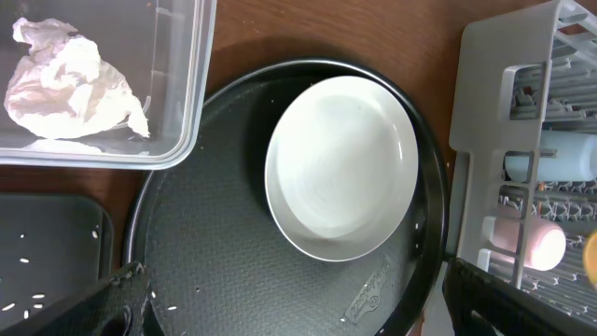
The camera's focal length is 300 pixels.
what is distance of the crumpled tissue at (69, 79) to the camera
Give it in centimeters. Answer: About 16.7 cm from the camera.
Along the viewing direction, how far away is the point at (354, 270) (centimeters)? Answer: The point at (354, 270) sits about 35.4 cm away.
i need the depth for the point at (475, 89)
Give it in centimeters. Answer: 38.1 cm.
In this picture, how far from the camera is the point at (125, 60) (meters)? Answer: The depth is 0.233 m.
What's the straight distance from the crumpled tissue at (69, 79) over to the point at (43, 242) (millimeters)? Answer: My estimate is 128 mm.
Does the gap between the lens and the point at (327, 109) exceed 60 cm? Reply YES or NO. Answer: NO
